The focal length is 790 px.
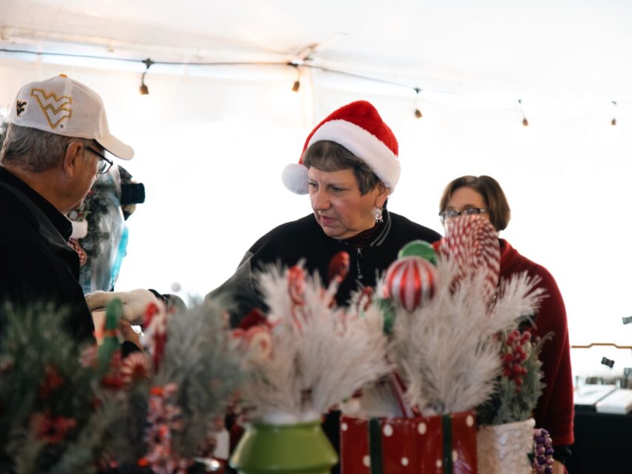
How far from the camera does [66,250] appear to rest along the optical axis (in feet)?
5.46

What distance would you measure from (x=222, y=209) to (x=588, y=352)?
2903 mm

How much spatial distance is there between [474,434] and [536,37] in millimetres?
3564

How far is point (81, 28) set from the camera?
3.37m

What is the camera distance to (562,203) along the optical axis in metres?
5.38

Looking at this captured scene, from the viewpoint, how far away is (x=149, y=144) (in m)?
3.71

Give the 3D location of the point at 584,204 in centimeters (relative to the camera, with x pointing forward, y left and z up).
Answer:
(546, -185, 23)

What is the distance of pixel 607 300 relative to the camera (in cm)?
557

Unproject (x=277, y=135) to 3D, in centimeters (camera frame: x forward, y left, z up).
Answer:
(409, 20, 52)

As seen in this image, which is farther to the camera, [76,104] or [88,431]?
[76,104]

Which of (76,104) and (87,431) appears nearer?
(87,431)

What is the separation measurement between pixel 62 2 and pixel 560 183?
353 centimetres

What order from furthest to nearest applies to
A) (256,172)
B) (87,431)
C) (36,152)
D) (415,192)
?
1. (415,192)
2. (256,172)
3. (36,152)
4. (87,431)

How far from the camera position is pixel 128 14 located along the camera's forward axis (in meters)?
3.36

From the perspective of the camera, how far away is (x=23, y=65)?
3277 mm

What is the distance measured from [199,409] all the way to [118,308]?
14 centimetres

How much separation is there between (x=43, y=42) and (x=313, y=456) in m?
2.91

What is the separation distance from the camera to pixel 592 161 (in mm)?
5451

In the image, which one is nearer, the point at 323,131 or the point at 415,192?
the point at 323,131

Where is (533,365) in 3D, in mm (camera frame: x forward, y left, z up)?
(1286, -353, -209)

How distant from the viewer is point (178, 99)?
3.74 meters

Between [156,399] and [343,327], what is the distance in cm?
25

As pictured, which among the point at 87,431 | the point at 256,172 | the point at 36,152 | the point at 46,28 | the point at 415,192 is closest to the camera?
the point at 87,431
